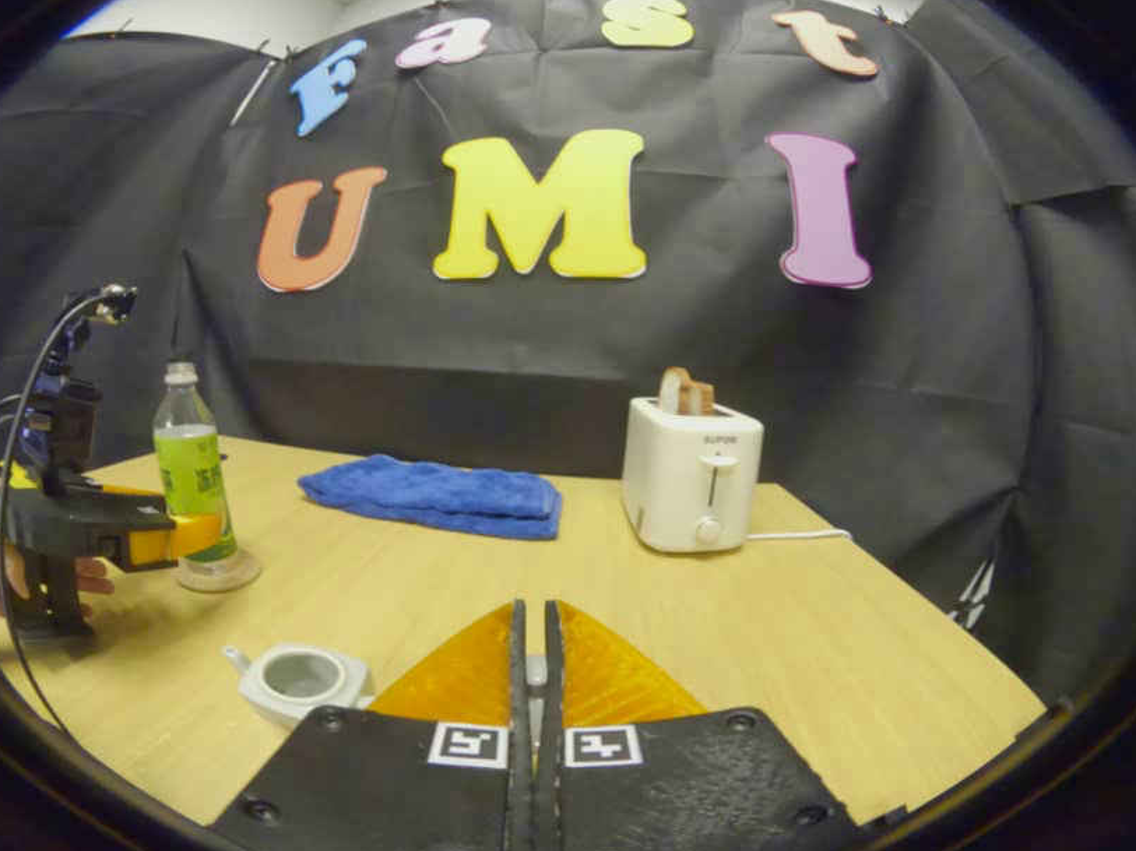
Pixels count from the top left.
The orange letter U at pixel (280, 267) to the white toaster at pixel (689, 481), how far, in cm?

~90.0 centimeters

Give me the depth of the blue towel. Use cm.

Its depth is about 53.3 centimeters.

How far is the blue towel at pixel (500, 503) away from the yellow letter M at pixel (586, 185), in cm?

It comes to 57.3 centimeters.

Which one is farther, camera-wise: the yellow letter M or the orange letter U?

The orange letter U is deeper.

